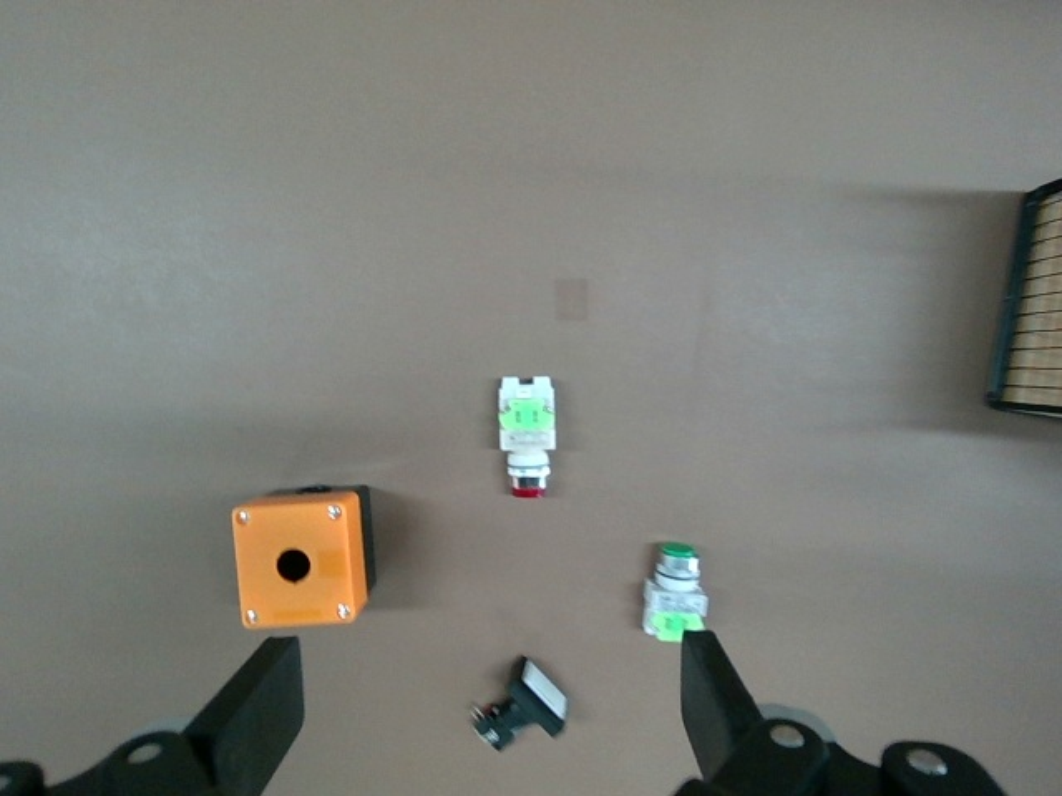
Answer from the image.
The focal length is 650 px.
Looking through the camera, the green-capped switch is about 44.4cm away.
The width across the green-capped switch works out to 4.2cm.
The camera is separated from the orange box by 41.6cm.
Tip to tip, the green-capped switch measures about 6.8cm.
